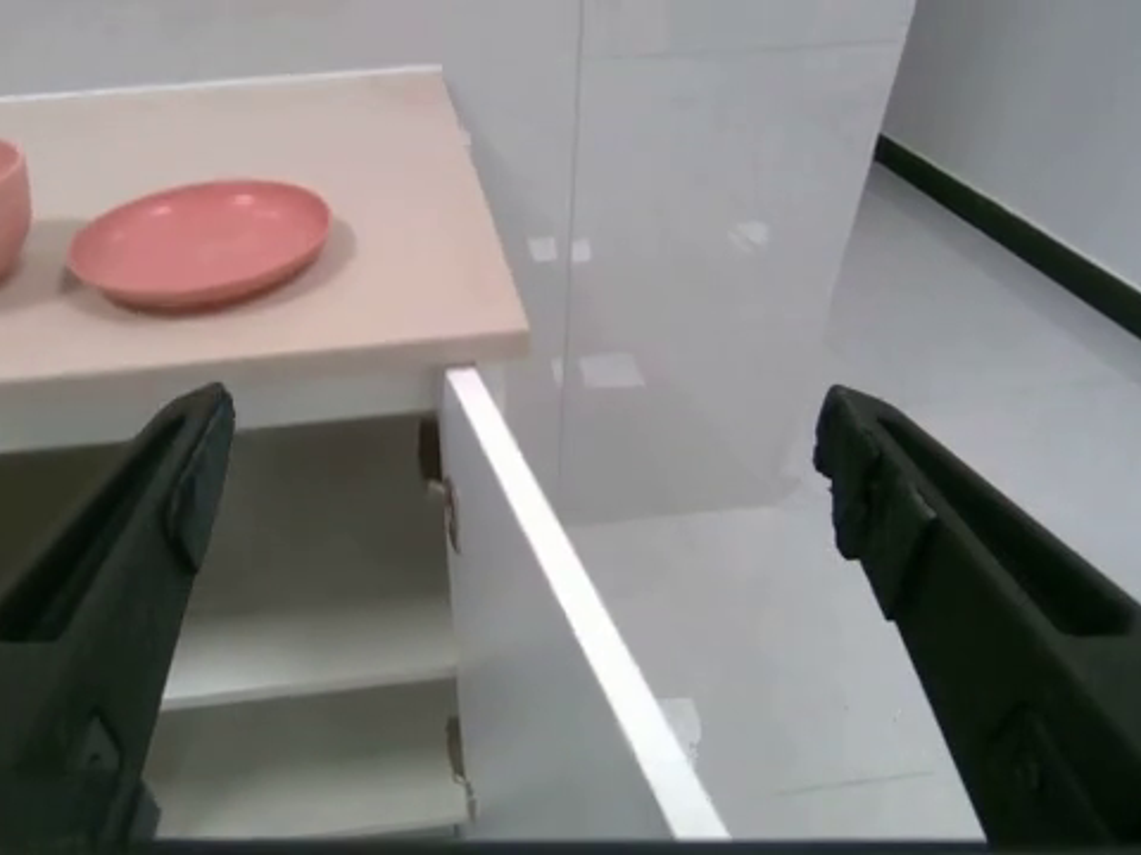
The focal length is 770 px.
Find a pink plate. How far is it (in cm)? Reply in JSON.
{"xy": [212, 241], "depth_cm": 53.5}
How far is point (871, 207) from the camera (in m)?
1.962
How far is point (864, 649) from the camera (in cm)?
109.4
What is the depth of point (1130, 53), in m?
1.481
